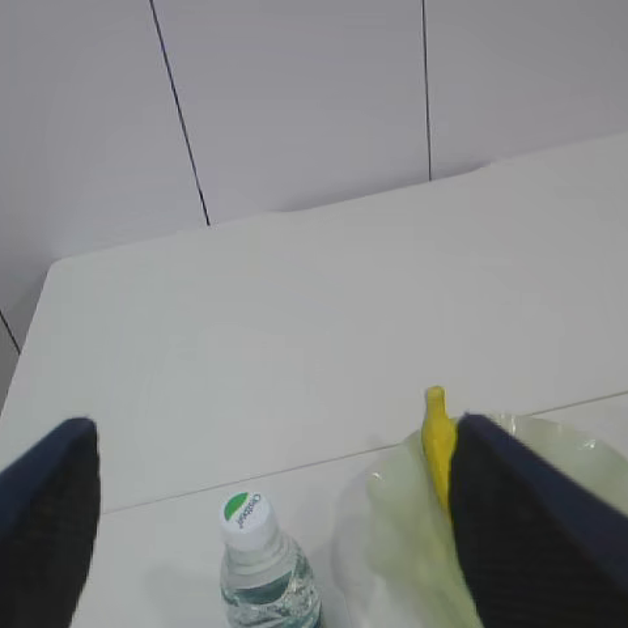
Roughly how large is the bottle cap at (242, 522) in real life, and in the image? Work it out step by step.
Actual span ≈ 3.0 cm
Opposite edges: (222, 529), (272, 513)
Span in pixels = √((272 − 222)² + (529 − 513)²) = 52 px
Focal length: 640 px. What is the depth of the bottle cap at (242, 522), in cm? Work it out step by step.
Depth = focal length × actual span / span in pixels = 640 × 3.0 / 52 = 36.9 cm
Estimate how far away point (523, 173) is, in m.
1.08
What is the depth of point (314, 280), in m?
0.92
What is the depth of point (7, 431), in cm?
75.4
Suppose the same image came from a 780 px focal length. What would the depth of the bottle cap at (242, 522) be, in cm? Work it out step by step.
Depth = focal length × actual span / span in pixels = 780 × 3.0 / 52 = 45.0 cm
